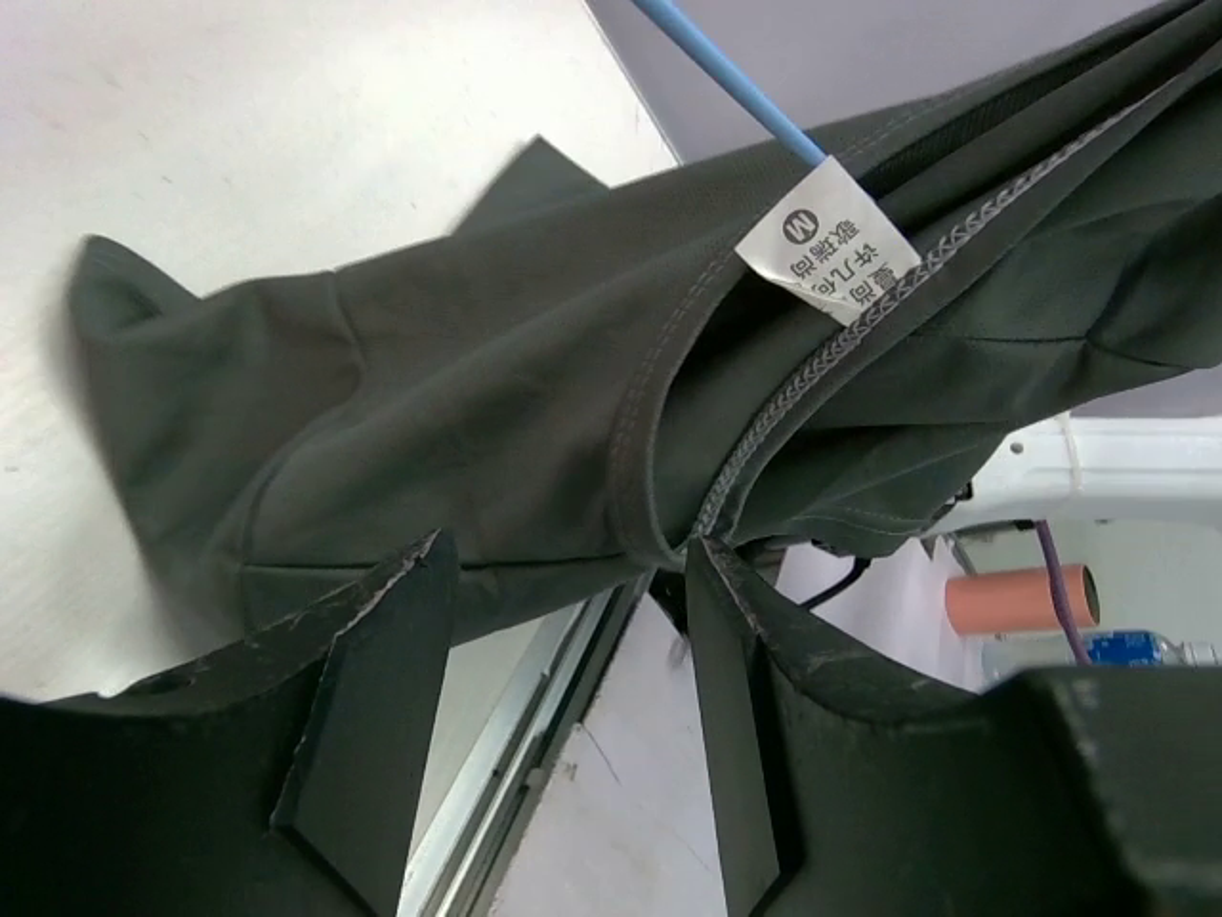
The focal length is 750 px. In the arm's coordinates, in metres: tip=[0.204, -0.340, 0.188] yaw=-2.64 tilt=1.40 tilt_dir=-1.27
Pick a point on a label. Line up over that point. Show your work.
Label: pixel (825, 243)
Spot straight below the gripper: (208, 650)
Gap right in the image ≈ 0.023 m
Gap up in the image ≈ 0.063 m
Image right, in the arm's axes = (cos(yaw), sin(yaw)) = (cos(-2.64), sin(-2.64)) = (-0.877, -0.481)
Image up, in the arm's axes = (-sin(yaw), cos(yaw)) = (0.481, -0.877)
Move = gap right × image right + gap up × image up = 0.023 × (-0.877, -0.481) + 0.063 × (0.481, -0.877) = (0.010, -0.066) m
Target = tip + move = (0.204, -0.340) + (0.010, -0.066) = (0.214, -0.406) m
Length of the move = √(0.010² + (-0.066)²) = 0.067 m
Lined up before the move (within 0.02 m)? 0.067 ≥ 0.02, so no
